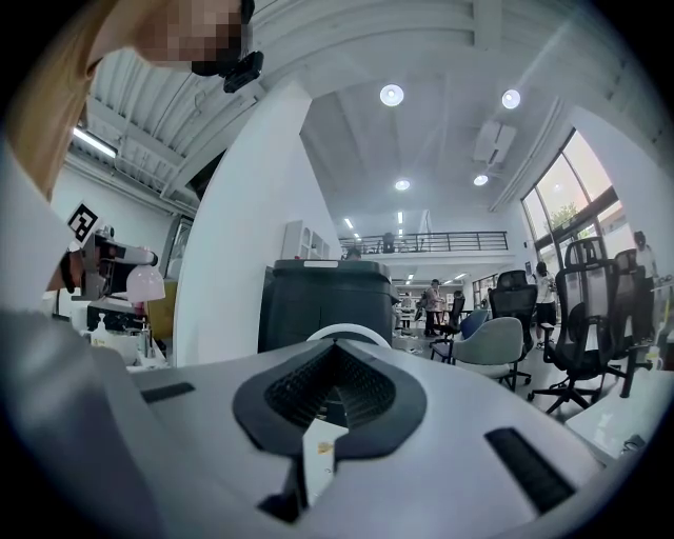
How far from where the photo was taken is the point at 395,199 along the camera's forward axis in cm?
533.3

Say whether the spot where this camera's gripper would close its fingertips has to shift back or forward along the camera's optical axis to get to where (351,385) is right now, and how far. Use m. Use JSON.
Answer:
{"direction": "back", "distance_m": 0.022}

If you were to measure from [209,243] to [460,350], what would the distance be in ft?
4.404

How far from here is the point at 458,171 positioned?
3.659 meters

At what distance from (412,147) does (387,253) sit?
3.424 m

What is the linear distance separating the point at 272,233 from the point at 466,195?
6.336 m

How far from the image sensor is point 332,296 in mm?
596

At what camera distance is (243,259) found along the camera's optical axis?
52.4 cm

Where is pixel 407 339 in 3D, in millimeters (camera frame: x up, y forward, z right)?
(-1726, 3281, 1612)

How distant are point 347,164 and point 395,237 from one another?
2997mm

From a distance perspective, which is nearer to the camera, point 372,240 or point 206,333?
point 206,333

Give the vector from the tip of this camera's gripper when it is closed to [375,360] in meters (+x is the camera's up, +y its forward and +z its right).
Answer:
(0.002, -0.031, 0.027)

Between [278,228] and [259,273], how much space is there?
1.624m

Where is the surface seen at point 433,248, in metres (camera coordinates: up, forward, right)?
(0.533, 4.997, 3.338)

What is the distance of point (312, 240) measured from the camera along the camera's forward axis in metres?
2.370

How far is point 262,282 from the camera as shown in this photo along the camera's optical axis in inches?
23.63

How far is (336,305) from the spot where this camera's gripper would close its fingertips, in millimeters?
489

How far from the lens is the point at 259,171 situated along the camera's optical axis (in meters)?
0.574

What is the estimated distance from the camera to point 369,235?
6.226 meters

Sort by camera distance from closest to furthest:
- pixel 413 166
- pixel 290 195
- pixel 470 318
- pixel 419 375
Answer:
pixel 419 375 → pixel 470 318 → pixel 290 195 → pixel 413 166

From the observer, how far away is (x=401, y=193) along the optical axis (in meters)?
4.980

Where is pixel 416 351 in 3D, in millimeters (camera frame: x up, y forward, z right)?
(-1565, 2486, 1437)

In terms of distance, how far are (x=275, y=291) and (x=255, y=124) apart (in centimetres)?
83.8

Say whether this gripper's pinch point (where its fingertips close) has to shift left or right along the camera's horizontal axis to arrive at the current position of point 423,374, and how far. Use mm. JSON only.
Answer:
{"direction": "right", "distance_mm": 47}

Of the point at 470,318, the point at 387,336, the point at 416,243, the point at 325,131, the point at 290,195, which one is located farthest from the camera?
the point at 416,243

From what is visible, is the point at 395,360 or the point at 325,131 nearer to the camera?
the point at 395,360

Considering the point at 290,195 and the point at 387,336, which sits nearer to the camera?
the point at 387,336
